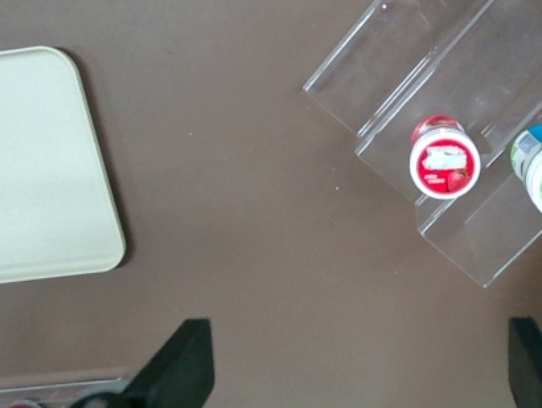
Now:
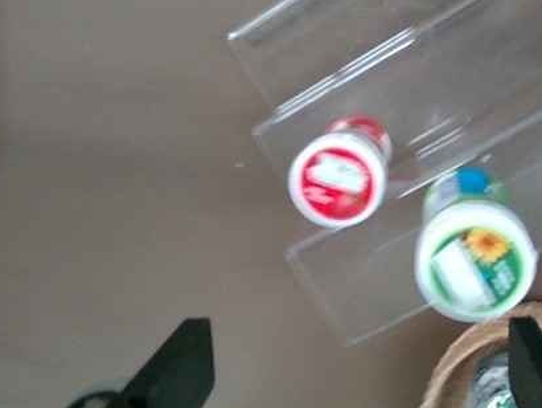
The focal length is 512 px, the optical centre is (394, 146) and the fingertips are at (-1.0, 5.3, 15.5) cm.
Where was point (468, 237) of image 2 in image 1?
out of view
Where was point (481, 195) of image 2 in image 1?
out of view
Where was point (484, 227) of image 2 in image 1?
out of view
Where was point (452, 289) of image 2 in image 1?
out of view
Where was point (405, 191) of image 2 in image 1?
[490, 160]
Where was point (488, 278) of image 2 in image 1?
out of view
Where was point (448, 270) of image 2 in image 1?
out of view
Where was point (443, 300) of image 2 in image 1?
out of view
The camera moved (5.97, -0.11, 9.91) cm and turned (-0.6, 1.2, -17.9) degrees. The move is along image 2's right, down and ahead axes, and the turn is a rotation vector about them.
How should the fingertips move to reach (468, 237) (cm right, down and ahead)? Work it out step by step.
Same point in image 1: out of view, so can't triangulate
Depth ~ 23.6 cm
Right of the camera = (x - centre x) * depth / focal length = (468 - 394) * 23.6 / 512 = 3.4 cm
Down from the camera = (y - centre y) * depth / focal length = (237 - 146) * 23.6 / 512 = 4.2 cm
Offset = (right, down, depth) - fingertips = (3.4, 4.2, 23.6) - (-1.0, 5.3, 15.5) = (4.4, -1.1, 8.1) cm
Would closing now pinch that exact spot? no
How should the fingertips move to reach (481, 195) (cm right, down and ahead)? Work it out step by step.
Same point in image 1: out of view, so can't triangulate
Depth ~ 26.8 cm
Right of the camera = (x - centre x) * depth / focal length = (481 - 394) * 26.8 / 512 = 4.6 cm
Down from the camera = (y - centre y) * depth / focal length = (195 - 146) * 26.8 / 512 = 2.6 cm
Offset = (right, down, depth) - fingertips = (4.6, 2.6, 26.8) - (-1.0, 5.3, 15.5) = (5.6, -2.7, 11.3) cm
Would closing now pinch that exact spot? no
